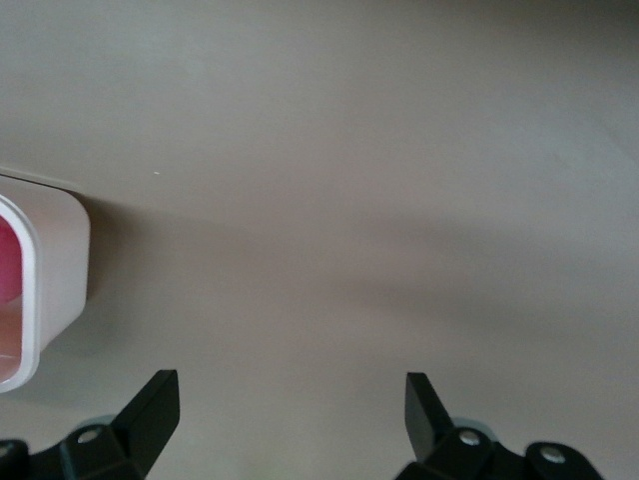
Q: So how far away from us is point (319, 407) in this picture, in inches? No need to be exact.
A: approx. 23 inches
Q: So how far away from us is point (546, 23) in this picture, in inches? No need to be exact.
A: approx. 17 inches
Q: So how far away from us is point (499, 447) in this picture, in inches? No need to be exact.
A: approx. 4 inches
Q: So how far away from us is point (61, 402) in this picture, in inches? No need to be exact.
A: approx. 24 inches
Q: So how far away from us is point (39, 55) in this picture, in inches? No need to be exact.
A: approx. 18 inches
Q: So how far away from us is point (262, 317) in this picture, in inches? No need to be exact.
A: approx. 22 inches
